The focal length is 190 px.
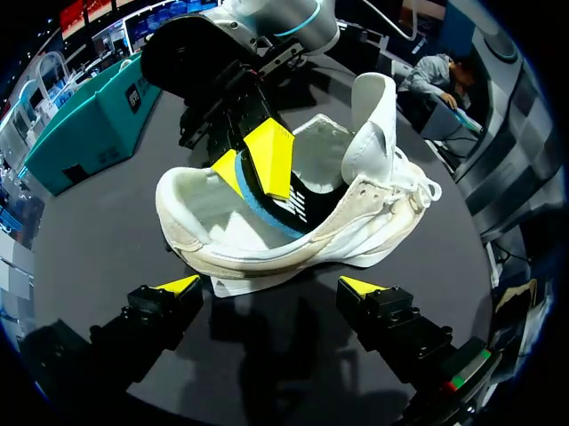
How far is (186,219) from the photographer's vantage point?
9.0 centimetres

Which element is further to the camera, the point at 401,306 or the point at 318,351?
the point at 318,351

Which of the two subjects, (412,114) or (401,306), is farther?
(412,114)

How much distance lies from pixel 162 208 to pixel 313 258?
0.10 m

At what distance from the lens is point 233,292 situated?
0.538ft

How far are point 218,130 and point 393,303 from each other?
14.6cm

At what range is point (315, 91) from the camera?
1.181 ft

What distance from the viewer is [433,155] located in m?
0.29

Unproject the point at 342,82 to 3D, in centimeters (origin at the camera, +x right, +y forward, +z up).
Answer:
(17.9, 40.7, 35.4)

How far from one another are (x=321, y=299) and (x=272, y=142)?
154 mm

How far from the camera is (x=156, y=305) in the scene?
58 millimetres

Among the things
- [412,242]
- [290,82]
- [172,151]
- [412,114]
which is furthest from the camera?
[412,114]

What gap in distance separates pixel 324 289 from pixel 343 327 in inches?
1.83

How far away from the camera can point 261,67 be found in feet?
0.36

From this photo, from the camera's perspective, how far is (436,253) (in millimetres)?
192

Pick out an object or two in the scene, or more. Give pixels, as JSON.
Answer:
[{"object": "insole", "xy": [289, 212]}, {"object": "tongue", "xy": [373, 116]}]

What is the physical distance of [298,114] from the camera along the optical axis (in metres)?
0.31

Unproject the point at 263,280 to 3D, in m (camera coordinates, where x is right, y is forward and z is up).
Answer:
(-0.013, 0.168, -0.065)
